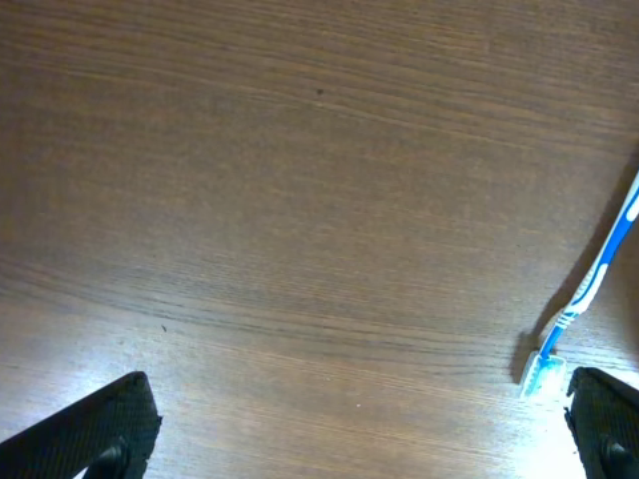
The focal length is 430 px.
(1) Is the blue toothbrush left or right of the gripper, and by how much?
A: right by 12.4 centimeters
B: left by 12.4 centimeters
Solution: A
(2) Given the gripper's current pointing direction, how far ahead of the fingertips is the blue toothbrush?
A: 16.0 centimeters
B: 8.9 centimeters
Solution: A
